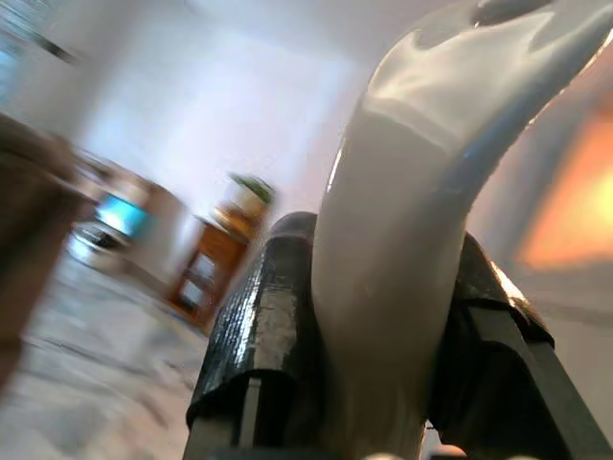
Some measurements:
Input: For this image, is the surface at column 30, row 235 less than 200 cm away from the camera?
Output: Yes
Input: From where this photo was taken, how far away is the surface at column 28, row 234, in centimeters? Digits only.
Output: 83.9
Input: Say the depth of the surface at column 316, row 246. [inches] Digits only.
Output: 2.4
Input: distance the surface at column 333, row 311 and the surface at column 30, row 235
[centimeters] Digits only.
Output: 98.9
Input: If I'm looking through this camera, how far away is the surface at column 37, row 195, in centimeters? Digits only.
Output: 85.0
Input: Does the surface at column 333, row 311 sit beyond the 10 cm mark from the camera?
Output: No
